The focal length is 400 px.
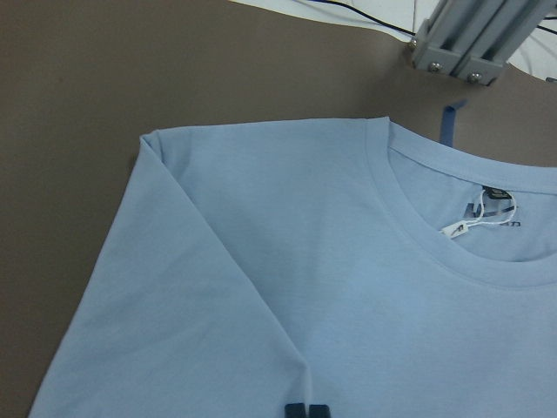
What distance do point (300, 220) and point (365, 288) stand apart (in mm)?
58

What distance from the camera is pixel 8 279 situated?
222mm

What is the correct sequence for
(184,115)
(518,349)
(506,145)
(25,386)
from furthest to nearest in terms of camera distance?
1. (506,145)
2. (184,115)
3. (518,349)
4. (25,386)

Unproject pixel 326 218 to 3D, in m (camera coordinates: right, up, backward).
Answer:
(0.031, -0.004, -0.262)

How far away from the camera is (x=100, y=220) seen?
0.24 meters

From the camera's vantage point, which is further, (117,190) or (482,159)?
(482,159)

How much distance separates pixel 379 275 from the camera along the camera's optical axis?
9.85 inches

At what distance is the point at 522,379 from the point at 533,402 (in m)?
0.01

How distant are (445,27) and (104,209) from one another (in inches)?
10.27

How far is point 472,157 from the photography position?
0.974 feet

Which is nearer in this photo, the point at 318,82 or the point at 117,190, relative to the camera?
the point at 117,190

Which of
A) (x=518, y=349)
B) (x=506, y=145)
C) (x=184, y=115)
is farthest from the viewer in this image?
(x=506, y=145)

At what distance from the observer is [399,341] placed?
23.5cm

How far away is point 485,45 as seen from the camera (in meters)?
0.29

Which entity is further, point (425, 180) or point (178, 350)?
point (425, 180)

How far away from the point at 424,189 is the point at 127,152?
0.20m

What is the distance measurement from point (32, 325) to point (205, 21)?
0.25 meters

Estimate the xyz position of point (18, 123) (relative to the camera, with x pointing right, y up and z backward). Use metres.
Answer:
(-0.169, 0.057, -0.262)

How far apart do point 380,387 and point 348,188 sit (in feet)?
0.41

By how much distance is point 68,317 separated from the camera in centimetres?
21.8

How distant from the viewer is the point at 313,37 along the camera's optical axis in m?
0.33

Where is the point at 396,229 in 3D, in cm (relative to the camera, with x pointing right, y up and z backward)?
(7.7, -1.2, -26.5)

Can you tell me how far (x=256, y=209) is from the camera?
0.846 feet
